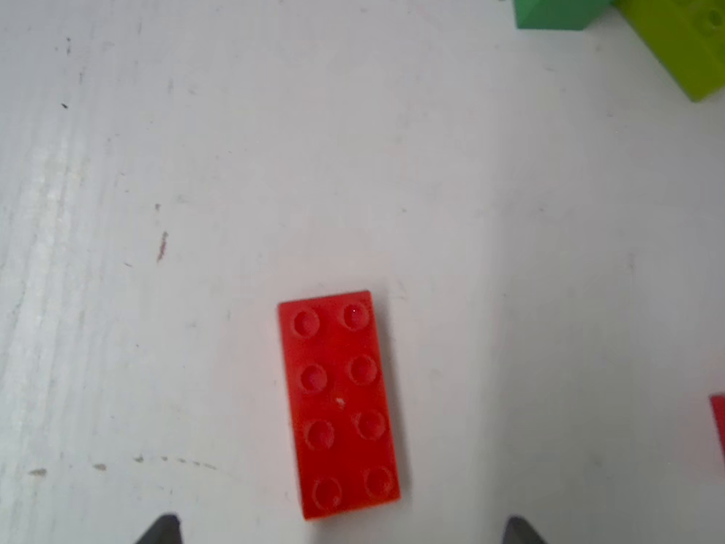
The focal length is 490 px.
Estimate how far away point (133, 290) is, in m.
0.172
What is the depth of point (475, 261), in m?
0.194
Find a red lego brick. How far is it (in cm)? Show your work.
Pixel: (342, 431)
Edges: (291, 411), (386, 398)
Size in the image = √((386 − 291)² + (411 − 398)²) = 96 px
True size ≈ 3.1 cm
Distance = focal length × true size ÷ size in the image = 490 × 3.1 ÷ 96 = 15.8 cm
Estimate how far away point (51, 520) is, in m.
0.157
